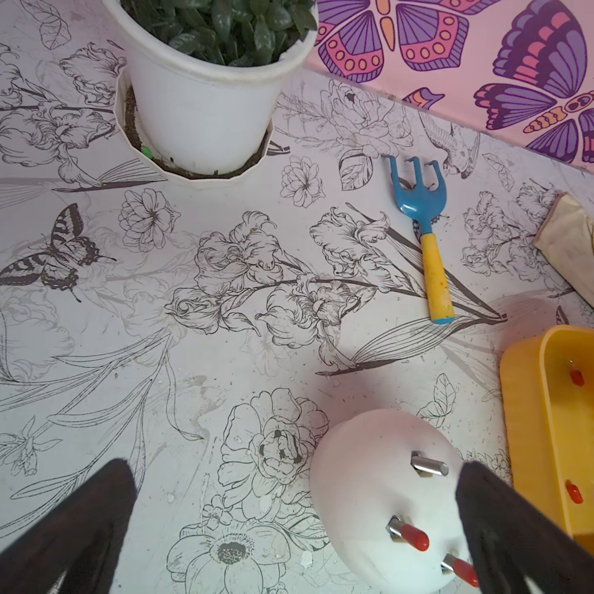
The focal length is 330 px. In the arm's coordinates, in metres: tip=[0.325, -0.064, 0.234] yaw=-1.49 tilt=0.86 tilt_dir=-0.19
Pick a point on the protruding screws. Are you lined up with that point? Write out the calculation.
Protruding screws: at (428, 465)
Spot straight below the gripper: (222, 439)
Error right in the image: about 0.123 m
Error up in the image: about -0.011 m
Image right, in the arm's axes = (cos(yaw), sin(yaw)) = (cos(-1.49), sin(-1.49)) = (0.081, -0.997)
Image up, in the arm's axes = (-sin(yaw), cos(yaw)) = (0.997, 0.081)
Move = error right * image right + error up * image up = 0.123 * (0.081, -0.997) + (-0.011) * (0.997, 0.081) = (-0.001, -0.124) m
Target = tip + move = (0.325, -0.064) + (-0.001, -0.124) = (0.324, -0.188) m
Distance to move = sqrt((-0.001)^2 + (-0.124)^2) = 0.124 m
Lined up (within 0.02 m)? 0.124 >= 0.02, so no
